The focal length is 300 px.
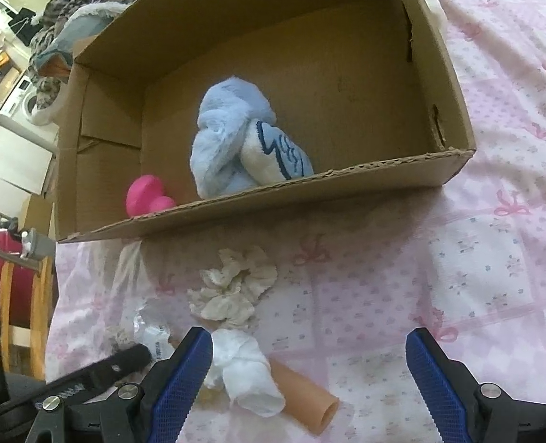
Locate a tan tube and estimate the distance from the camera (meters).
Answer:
(303, 401), 0.132 meters

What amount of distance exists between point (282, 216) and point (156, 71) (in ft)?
0.74

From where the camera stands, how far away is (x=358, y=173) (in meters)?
0.10

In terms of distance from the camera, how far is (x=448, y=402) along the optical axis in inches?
2.41

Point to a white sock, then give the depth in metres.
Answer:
[244, 373], 0.133 metres

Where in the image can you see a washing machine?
(31, 104)

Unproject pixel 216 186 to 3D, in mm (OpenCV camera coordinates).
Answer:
(-33, -21, 168)

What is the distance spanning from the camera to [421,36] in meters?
0.11

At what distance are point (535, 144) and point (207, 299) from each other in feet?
0.79

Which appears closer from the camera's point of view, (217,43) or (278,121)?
(278,121)

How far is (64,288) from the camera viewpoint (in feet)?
1.05

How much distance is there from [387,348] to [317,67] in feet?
0.68

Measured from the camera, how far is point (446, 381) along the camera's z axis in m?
0.07

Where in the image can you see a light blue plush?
(237, 133)

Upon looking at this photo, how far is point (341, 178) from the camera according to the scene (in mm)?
108

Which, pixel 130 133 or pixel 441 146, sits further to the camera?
pixel 130 133

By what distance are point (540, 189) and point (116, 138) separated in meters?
0.36

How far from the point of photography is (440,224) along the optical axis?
14.9 cm

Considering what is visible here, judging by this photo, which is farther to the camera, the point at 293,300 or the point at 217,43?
the point at 217,43

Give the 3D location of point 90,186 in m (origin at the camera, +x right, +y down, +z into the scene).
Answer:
(-0.171, -0.036, 0.235)

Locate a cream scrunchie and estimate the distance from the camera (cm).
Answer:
(232, 287), 17.9 cm

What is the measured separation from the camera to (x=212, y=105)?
16.8 cm

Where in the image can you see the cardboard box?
(266, 205)
